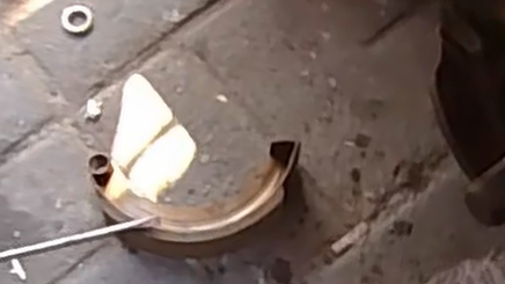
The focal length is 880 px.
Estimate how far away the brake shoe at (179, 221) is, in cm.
59.1
